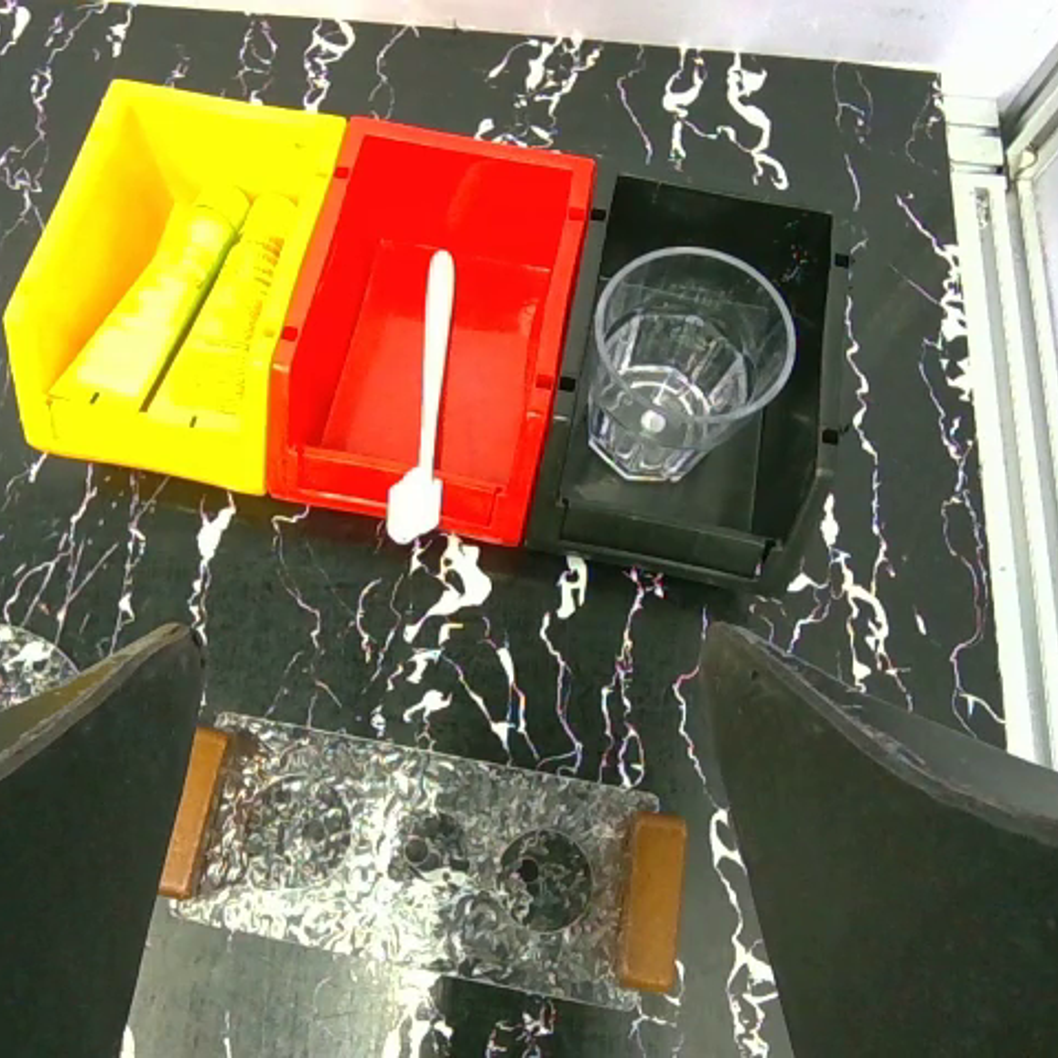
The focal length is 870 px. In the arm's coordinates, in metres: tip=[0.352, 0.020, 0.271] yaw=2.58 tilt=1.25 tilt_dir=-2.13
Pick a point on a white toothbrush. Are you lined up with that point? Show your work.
White toothbrush: pixel (426, 393)
Spot straight below the gripper: (464, 778)
Gap right in the picture ≈ -0.017 m
Gap up in the picture ≈ 0.179 m
Picture right, in the arm's axes = (cos(yaw), sin(yaw)) = (cos(2.58), sin(2.58)) = (-0.846, 0.533)
Picture up, in the arm's axes = (-sin(yaw), cos(yaw)) = (-0.533, -0.846)
Move = gap right × picture right + gap up × picture up = -0.017 × (-0.846, 0.533) + 0.179 × (-0.533, -0.846) = (-0.081, -0.160) m
Target = tip + move = (0.352, 0.020) + (-0.081, -0.160) = (0.271, -0.140) m
Length of the move = √((-0.081)² + (-0.160)²) = 0.179 m
Lined up (within 0.02 m)? 0.179 ≥ 0.02, so no
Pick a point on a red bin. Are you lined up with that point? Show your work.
Red bin: pixel (512, 243)
Spot straight below the gripper: (464, 778)
Gap right in the picture ≈ 0.027 m
Gap up in the picture ≈ 0.278 m
Picture right, in the arm's axes = (cos(yaw), sin(yaw)) = (cos(2.58), sin(2.58)) = (-0.846, 0.533)
Picture up, in the arm's axes = (-sin(yaw), cos(yaw)) = (-0.533, -0.846)
Move = gap right × picture right + gap up × picture up = 0.027 × (-0.846, 0.533) + 0.278 × (-0.533, -0.846) = (-0.171, -0.221) m
Target = tip + move = (0.352, 0.020) + (-0.171, -0.221) = (0.181, -0.201) m
Length of the move = √((-0.171)² + (-0.221)²) = 0.279 m
Lined up (within 0.02 m)? 0.279 ≥ 0.02, so no
